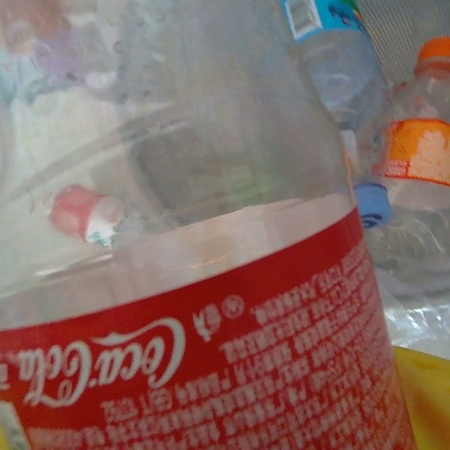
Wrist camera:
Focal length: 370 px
(1) Is the statement 'the blue-label bottle seen at (335,56) is to the left of the gripper, as the camera sees it' false or true?
(A) false (B) true
Solution: (A)
(2) After applying np.flipud to the image, which would appear lower, the blue-label bottle seen at (335,56) or the orange-label bottle seen at (428,150)?
(A) the blue-label bottle (B) the orange-label bottle
Solution: (A)
(3) Seen from the camera, which direction should I sweep my arm to get from the orange-label bottle seen at (428,150) over to the blue-label bottle seen at (335,56): right or left?
(A) left (B) right
Solution: (A)
